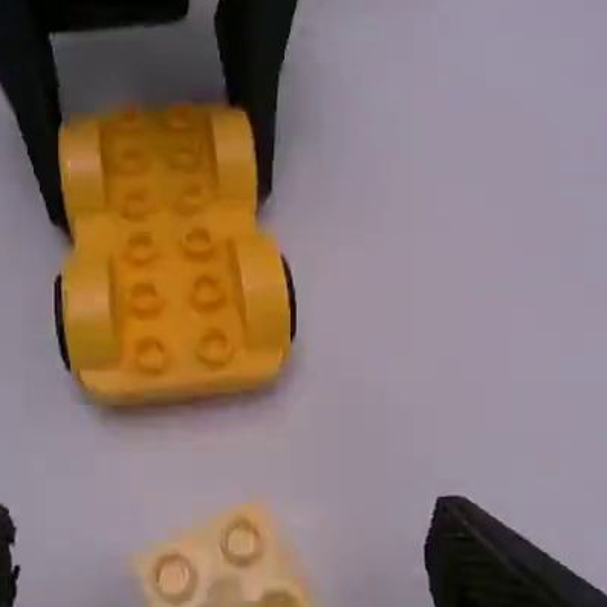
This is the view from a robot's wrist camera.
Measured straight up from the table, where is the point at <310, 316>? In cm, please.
roughly 0.0cm
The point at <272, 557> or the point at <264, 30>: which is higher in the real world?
the point at <264, 30>
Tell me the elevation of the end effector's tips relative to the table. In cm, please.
roughly 6.2cm
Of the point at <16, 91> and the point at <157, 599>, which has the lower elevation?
the point at <157, 599>
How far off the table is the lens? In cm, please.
roughly 16.2cm
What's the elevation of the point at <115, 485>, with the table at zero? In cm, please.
roughly 0.0cm
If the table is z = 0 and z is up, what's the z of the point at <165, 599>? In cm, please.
roughly 1.7cm
